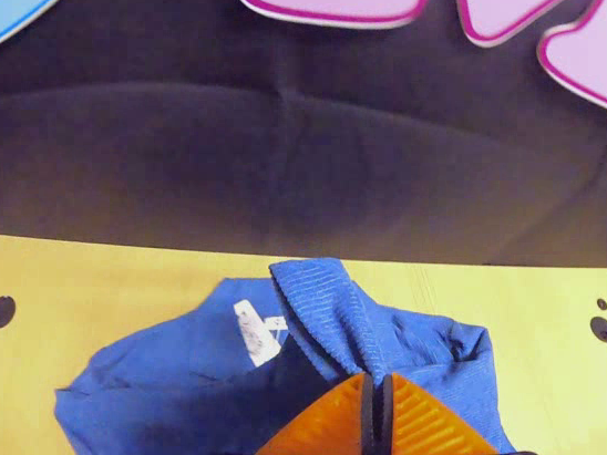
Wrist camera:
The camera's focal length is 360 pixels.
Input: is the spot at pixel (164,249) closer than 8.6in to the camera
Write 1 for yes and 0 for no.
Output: 0
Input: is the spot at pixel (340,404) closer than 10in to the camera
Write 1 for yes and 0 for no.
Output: 1
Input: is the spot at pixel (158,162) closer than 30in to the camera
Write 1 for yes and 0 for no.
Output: 1
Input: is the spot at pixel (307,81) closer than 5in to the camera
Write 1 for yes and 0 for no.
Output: 0
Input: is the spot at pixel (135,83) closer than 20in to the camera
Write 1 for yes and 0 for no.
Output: 1
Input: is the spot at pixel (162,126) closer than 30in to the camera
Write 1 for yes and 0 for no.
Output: 1
